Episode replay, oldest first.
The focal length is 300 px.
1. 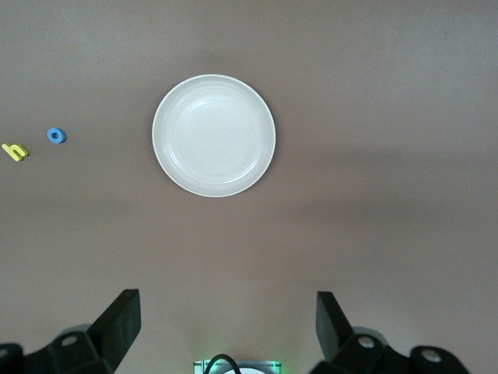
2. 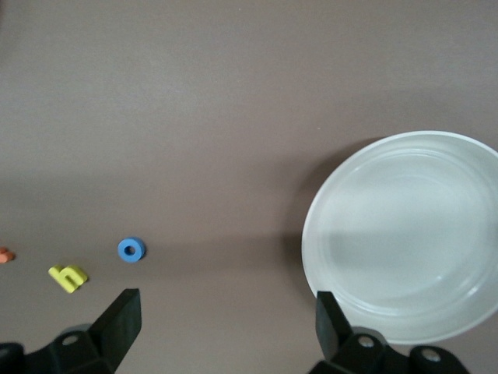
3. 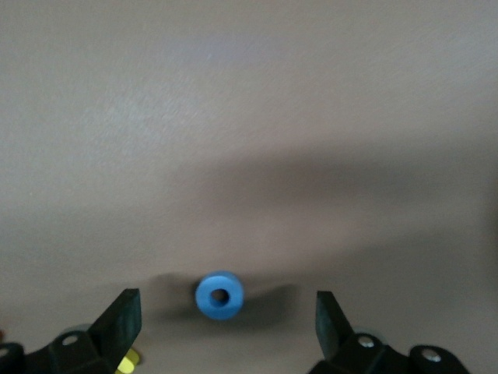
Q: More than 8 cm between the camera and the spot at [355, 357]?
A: Yep.
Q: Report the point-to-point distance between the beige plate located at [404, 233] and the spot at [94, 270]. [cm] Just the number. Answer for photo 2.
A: 31.5
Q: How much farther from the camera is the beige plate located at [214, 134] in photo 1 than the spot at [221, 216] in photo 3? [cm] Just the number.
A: 34.3
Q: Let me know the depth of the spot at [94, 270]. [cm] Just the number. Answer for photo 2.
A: 31.6
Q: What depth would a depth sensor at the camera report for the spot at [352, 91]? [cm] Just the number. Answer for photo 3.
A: 15.0
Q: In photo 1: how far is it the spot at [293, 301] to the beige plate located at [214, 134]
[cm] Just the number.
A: 37.2
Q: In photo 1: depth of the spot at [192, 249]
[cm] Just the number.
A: 57.8
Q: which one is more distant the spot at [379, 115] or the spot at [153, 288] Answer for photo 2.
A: spot at [153, 288]
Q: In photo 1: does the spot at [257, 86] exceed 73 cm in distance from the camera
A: Nope.
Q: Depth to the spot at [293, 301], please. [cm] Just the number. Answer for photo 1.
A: 61.9
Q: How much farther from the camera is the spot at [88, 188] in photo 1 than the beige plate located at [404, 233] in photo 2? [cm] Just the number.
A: 25.3
